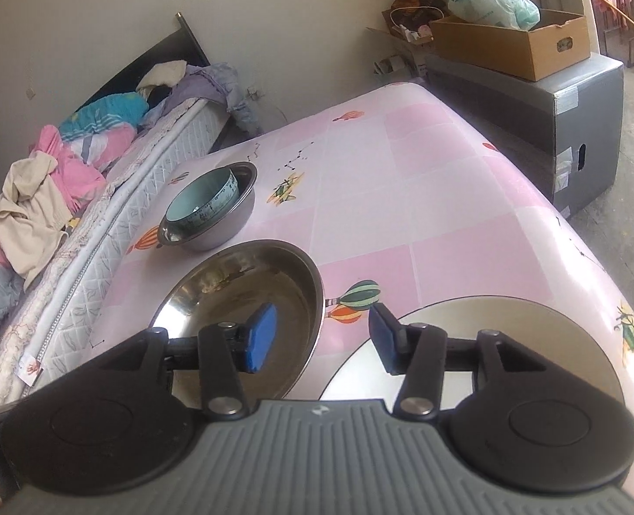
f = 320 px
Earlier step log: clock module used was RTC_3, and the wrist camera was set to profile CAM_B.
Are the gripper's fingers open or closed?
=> Open
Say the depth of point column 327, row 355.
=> 24.6 cm.
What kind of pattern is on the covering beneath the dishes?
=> It has pale pink and white checks with small hot-air balloon pictures.
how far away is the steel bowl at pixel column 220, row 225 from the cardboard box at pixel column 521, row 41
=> 68.8 cm.
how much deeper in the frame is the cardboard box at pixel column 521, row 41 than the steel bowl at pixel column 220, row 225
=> 8.3 cm.
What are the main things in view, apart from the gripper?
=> Metal bowls, a small bluish bowl, a large white dish, a table with a pink cloth, a bed with a pile of fabrics, and boxes.
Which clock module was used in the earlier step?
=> The earlier step used clock module RTC_3.
